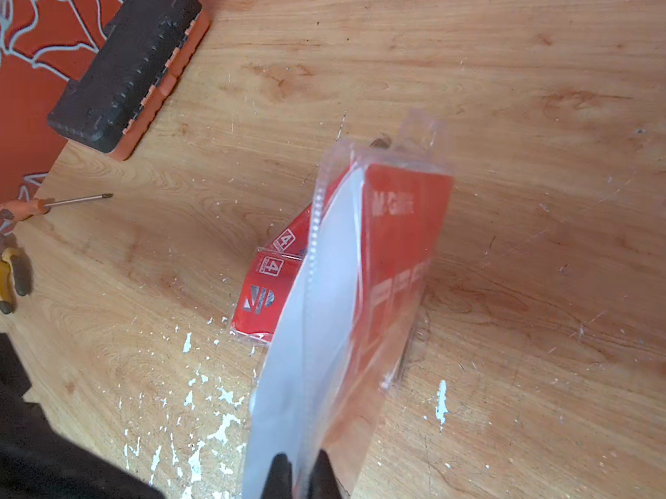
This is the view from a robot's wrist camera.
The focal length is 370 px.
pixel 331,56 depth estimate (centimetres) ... 47.1
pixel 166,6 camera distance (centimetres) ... 56.2
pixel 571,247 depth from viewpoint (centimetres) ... 29.1
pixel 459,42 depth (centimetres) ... 40.6
